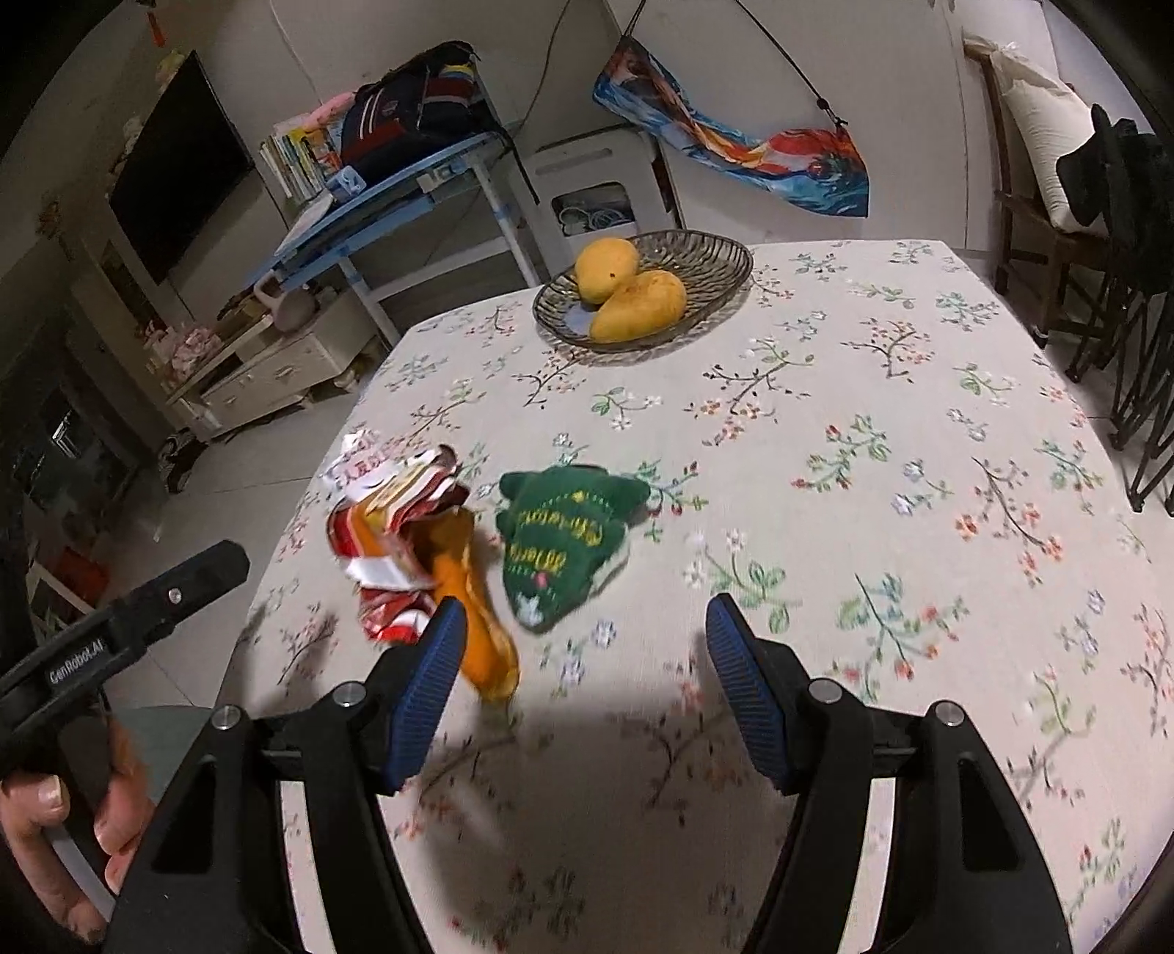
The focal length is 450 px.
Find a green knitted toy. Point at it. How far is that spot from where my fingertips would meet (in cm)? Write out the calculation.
Where the fingertips would meet: pixel (591, 614), depth ≈ 12.9 cm
Green knitted toy: pixel (564, 525), depth ≈ 16.3 cm
Forward = object depth − fingertip depth = 16.3 − 12.9 = 3.4 cm
Right of the fingertips ≈ -0.9 cm
Down from the fingertips ≈ -2.4 cm
Total distance = √(forward² + right² + down²) = √(3.4² + (-0.9)² + (-2.4)²) = 4.3 cm
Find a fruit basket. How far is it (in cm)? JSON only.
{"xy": [711, 266], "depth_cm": 28.2}
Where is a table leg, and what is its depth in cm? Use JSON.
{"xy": [475, 160], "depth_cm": 81.0}
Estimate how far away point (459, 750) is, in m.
0.142
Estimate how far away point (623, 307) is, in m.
0.242
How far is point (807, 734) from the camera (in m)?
0.065
